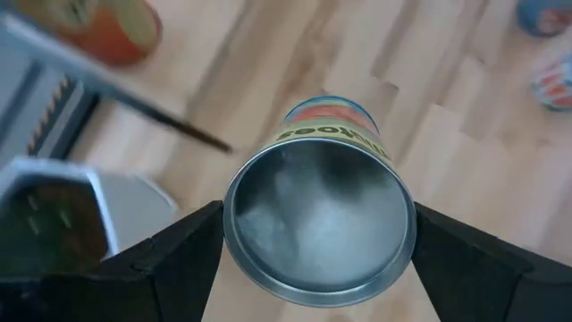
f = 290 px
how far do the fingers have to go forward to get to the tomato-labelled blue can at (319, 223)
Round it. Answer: 1 cm.
